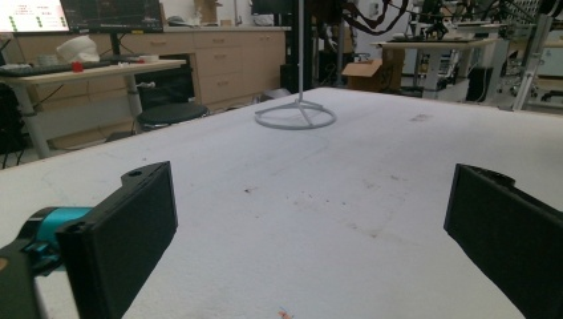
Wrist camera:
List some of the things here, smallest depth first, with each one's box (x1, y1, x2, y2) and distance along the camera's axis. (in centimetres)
- white desk: [0, 89, 563, 319], 22.6 cm
- gray round metal stand: [255, 0, 336, 130], 47.2 cm
- black keyboard: [0, 61, 110, 77], 120.5 cm
- black round stool: [137, 102, 208, 132], 125.2 cm
- white desk: [0, 60, 185, 158], 149.7 cm
- white desk: [372, 39, 498, 101], 188.9 cm
- cardboard box: [343, 49, 405, 93], 234.0 cm
- wooden drawer cabinet: [121, 33, 195, 54], 242.6 cm
- wooden drawer cabinet: [194, 32, 240, 49], 267.5 cm
- wooden drawer cabinet: [197, 47, 243, 77], 287.6 cm
- wooden drawer cabinet: [199, 73, 243, 104], 300.8 cm
- wooden drawer cabinet: [243, 32, 285, 94], 325.8 cm

